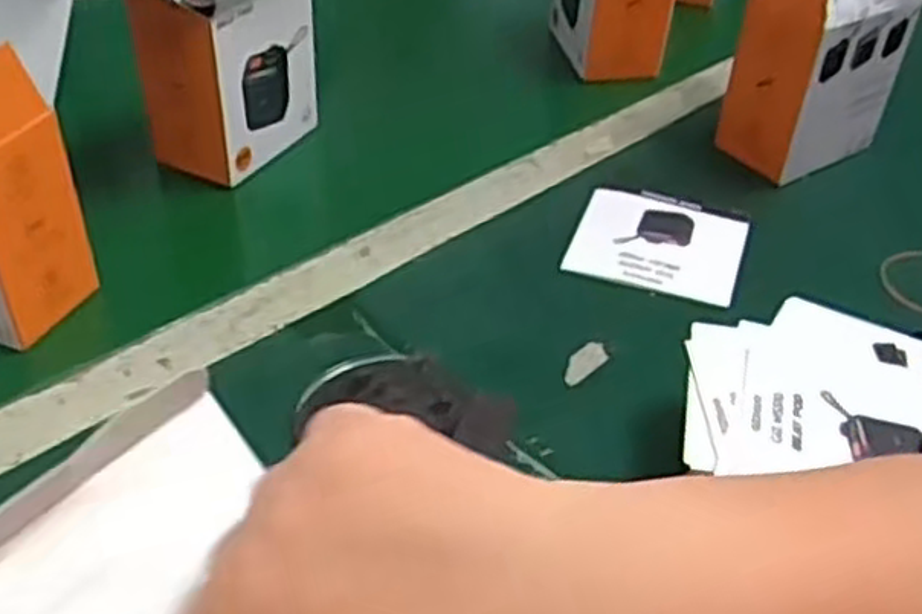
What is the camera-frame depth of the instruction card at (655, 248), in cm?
61.9
